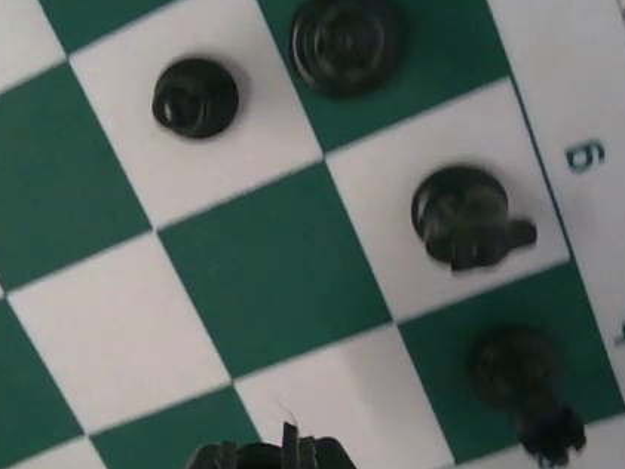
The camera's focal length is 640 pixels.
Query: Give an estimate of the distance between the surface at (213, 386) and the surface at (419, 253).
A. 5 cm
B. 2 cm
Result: A. 5 cm
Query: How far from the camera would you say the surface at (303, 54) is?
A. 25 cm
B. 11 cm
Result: B. 11 cm
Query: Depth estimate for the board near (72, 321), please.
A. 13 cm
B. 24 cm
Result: A. 13 cm
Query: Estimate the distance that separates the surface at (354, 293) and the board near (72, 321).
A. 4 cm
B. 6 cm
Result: B. 6 cm
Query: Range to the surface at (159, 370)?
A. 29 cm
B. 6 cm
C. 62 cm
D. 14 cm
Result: D. 14 cm
